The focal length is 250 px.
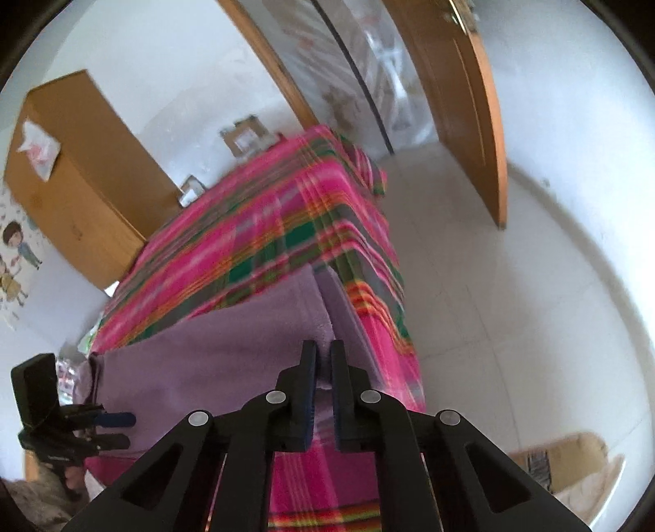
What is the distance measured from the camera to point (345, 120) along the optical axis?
149.1cm

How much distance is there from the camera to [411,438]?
0.190ft

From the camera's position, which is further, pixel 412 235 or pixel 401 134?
pixel 401 134

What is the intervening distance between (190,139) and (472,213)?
1.64m

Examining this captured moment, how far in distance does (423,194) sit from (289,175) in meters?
1.13

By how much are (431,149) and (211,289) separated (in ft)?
5.77

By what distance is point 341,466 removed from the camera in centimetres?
10.5

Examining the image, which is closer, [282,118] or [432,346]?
[432,346]

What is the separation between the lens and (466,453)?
4.8 cm

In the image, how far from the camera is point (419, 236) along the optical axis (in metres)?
1.08

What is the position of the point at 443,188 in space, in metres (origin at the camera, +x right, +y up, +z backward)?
(0.639, 0.506, -1.205)

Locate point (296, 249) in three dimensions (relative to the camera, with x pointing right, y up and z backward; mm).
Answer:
(-26, 27, -218)

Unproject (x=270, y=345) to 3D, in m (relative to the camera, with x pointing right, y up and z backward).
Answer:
(-0.035, -0.040, -0.152)

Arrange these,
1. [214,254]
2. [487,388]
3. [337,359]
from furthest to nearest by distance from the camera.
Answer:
[487,388]
[214,254]
[337,359]

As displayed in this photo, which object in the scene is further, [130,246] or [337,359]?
[130,246]

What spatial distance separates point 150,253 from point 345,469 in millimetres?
557

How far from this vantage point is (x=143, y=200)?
1.14 meters

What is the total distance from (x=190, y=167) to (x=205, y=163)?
11.6cm

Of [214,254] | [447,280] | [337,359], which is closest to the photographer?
[337,359]

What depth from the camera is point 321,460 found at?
0.362 feet

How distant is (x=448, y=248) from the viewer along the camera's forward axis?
3.219 feet

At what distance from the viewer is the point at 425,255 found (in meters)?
1.01

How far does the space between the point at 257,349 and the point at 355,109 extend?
177.6 centimetres
